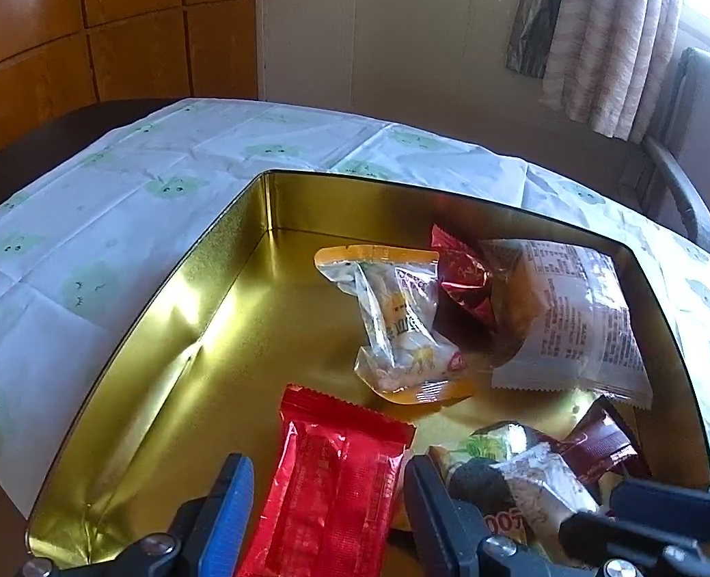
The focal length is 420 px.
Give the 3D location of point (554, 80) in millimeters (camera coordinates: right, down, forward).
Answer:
(540, -582, 947)

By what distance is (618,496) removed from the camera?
0.132 metres

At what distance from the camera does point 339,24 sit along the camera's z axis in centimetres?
132.8

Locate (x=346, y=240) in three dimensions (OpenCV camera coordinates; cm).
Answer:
(-0.6, -3.6, 31.3)

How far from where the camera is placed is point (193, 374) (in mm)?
215

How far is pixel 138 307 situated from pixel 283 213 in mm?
126

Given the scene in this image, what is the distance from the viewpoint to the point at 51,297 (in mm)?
255

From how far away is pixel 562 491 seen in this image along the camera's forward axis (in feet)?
0.455

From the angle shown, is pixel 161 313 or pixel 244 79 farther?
pixel 244 79

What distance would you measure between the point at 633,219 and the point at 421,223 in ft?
1.026

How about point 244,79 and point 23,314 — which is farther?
point 244,79

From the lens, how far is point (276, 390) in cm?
21.3

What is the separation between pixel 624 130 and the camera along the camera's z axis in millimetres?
912

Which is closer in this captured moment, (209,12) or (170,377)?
(170,377)

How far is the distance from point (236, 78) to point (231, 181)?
53.60 inches

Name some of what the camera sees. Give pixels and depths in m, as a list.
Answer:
- white tablecloth (91, 259): 0.291 m
- gold tin (167, 369): 0.203 m
- red packet (331, 526): 0.144 m

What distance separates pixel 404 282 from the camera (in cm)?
22.4

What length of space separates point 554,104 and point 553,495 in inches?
44.71
